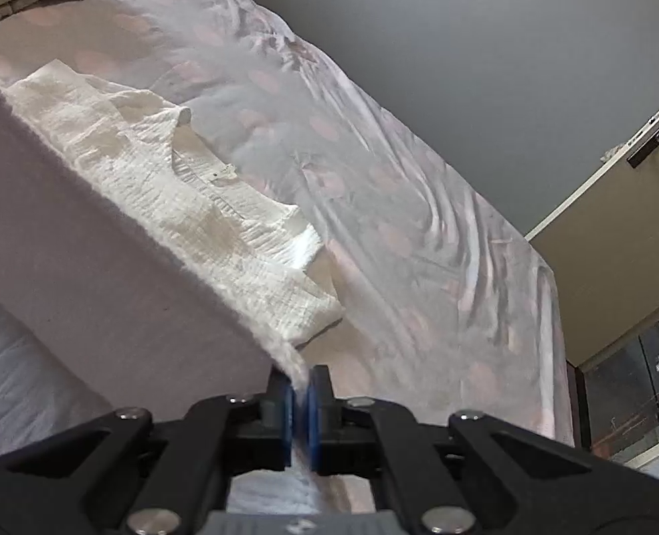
what depth is the point at (124, 463) at
In inches, please. Roughly is fine. Spell it out. -> three inches
delta depth the point at (560, 88) vs the point at (340, 85)? In inches, please. Roughly is fine. Spell it out. -> twenty-two inches
Can you see whether the point at (160, 199) or the point at (365, 170) is farther from the camera? -> the point at (365, 170)
What's the camera's distance to the point at (624, 428)? In inches, please. Roughly is fine. Spell it out. -> one hundred two inches
How far away from the viewer does the point at (623, 299) sit? In inches, please. Roughly is fine. Spell it out. -> seventy-seven inches
